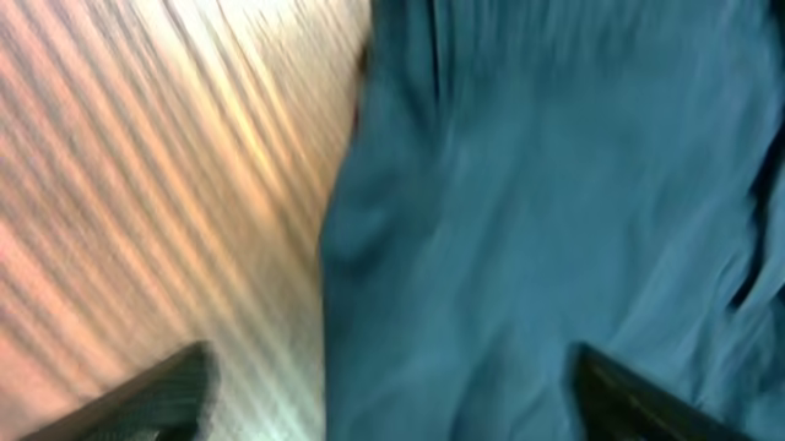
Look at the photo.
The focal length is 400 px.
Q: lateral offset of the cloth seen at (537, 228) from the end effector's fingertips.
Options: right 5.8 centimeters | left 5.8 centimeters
right 5.8 centimeters

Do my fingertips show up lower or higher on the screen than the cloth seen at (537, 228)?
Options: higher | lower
lower

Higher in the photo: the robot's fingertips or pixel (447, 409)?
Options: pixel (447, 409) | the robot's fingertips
the robot's fingertips

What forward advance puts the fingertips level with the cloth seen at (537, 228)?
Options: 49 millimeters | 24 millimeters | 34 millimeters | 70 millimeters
70 millimeters

